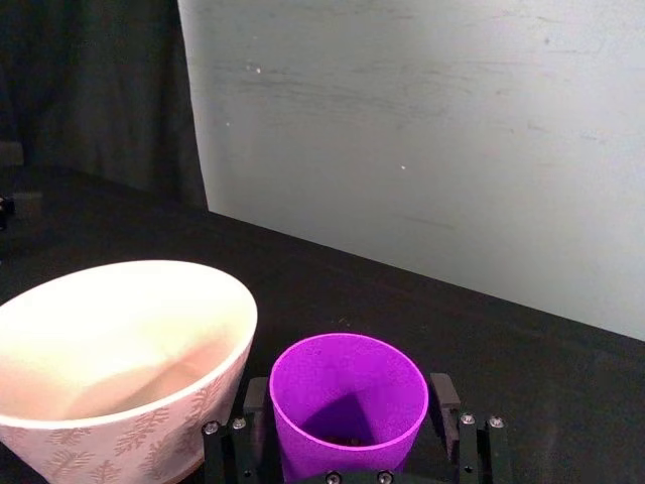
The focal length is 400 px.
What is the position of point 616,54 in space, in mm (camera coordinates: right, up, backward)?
(379, 242, -507)

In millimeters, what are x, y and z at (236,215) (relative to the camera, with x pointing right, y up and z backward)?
(-204, 65, -949)

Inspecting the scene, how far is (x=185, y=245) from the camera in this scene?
17.89 inches

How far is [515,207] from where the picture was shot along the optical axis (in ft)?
2.065

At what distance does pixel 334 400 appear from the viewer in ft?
0.552

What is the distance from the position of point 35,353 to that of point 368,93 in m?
0.620

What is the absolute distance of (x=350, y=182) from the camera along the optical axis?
0.763m

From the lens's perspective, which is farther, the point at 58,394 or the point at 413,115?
the point at 413,115

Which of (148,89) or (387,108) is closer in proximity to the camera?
(387,108)

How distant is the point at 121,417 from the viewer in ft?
0.467

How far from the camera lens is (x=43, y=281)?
374mm

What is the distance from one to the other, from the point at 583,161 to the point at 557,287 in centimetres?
20.4

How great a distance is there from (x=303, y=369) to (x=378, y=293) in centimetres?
22.8

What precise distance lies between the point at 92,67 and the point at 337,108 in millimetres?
476

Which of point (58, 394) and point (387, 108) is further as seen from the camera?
point (387, 108)

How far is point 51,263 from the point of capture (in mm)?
401

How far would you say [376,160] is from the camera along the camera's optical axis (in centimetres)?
72.2

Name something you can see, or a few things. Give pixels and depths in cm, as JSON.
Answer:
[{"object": "bowl", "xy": [110, 425], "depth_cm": 14.1}, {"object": "cup", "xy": [349, 402], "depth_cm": 16.8}]
